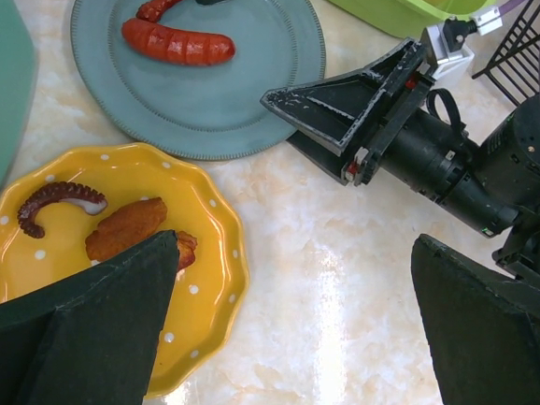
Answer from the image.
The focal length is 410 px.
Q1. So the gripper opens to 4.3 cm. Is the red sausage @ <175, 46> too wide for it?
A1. no

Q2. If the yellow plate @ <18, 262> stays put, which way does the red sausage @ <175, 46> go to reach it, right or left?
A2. left

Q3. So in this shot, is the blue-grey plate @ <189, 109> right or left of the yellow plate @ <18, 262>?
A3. right

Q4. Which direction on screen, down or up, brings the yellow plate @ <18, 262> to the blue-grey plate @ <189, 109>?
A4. up

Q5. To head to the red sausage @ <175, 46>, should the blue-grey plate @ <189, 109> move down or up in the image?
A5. up

